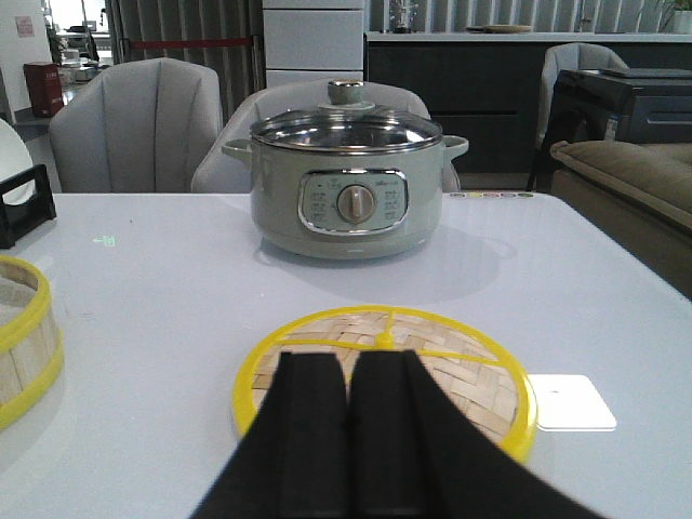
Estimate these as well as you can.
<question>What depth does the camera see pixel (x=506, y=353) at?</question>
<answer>Estimated at 42.9 cm.</answer>
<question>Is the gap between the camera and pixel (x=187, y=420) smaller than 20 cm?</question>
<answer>no</answer>
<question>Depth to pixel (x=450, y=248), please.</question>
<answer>Approximately 67.7 cm.</answer>
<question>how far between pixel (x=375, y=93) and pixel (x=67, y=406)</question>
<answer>76.8 cm or so.</answer>
